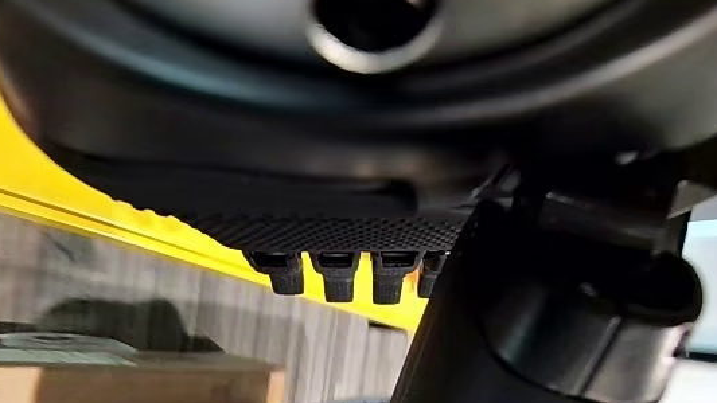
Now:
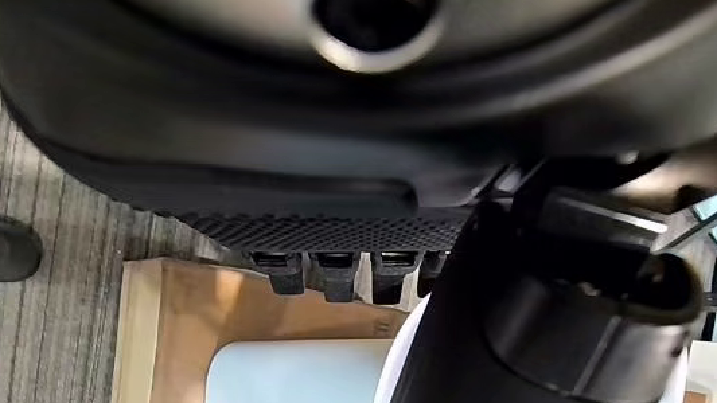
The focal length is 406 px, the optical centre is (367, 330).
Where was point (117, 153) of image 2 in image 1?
on the gripper
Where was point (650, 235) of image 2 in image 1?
on the gripper
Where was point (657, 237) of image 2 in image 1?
on the gripper
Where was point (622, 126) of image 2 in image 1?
on the gripper
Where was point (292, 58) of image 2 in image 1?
on the gripper
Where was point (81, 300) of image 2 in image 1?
out of view
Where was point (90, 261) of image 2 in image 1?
out of view
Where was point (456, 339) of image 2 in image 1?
on the gripper
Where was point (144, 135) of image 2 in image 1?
on the gripper
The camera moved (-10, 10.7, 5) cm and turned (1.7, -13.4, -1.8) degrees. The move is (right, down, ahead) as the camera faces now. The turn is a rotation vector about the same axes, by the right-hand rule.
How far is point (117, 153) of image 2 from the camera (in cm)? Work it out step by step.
Match in image 1: it moves with the camera, so can't triangulate
Estimated depth ≈ 5.6 cm
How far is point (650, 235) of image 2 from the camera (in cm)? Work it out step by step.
Match in image 1: it moves with the camera, so can't triangulate
Estimated depth ≈ 5.8 cm
